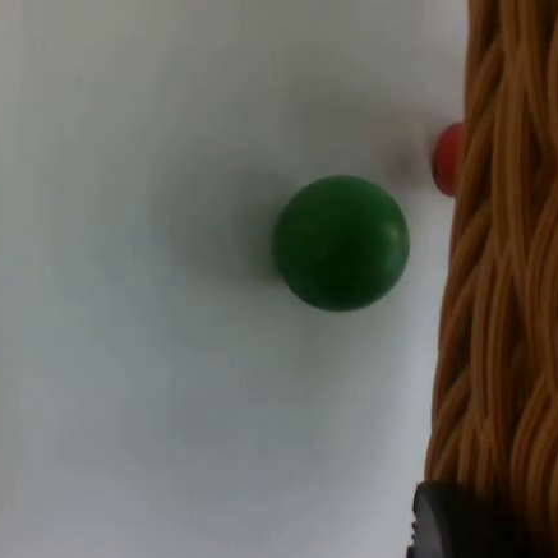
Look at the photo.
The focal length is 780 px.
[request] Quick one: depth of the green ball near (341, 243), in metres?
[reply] The depth is 0.254 metres.
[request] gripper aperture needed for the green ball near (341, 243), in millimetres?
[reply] Best guess: 45 millimetres.
